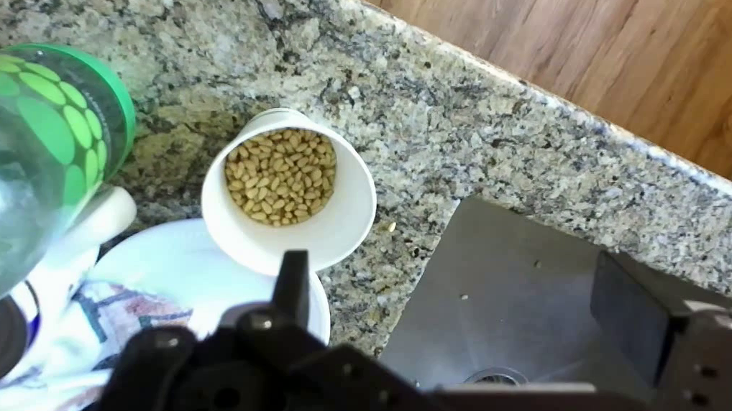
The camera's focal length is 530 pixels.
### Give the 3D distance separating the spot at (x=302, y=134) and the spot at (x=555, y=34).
117.8 cm

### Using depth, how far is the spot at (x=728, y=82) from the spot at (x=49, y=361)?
172.5 cm

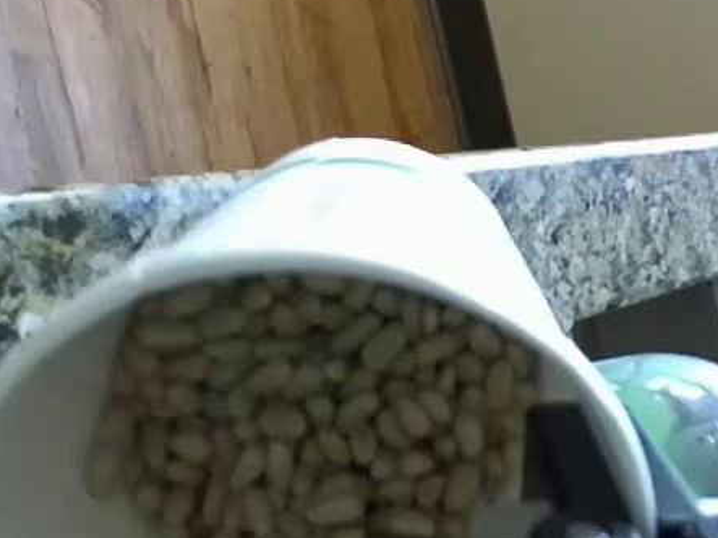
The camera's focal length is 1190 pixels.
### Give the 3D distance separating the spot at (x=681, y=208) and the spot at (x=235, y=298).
59.6 cm

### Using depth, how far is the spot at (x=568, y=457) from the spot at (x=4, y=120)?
138.9 cm

